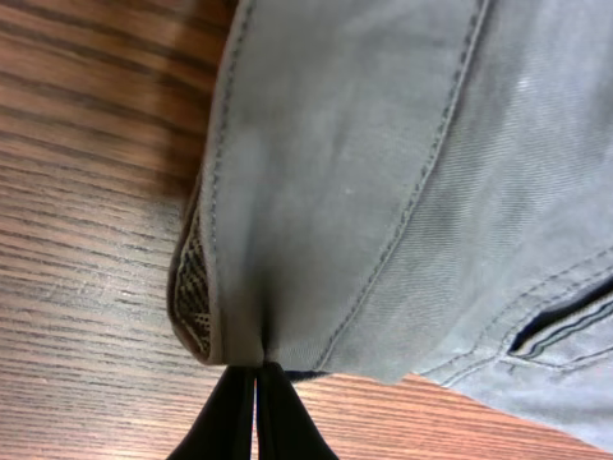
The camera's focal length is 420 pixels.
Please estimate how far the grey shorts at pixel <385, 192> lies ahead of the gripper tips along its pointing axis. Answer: 3.2 cm
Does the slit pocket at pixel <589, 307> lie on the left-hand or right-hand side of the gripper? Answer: Right
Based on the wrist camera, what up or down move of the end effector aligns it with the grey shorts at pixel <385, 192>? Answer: 3.3 cm up
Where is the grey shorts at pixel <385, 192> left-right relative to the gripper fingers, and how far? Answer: 3.4 cm to the right
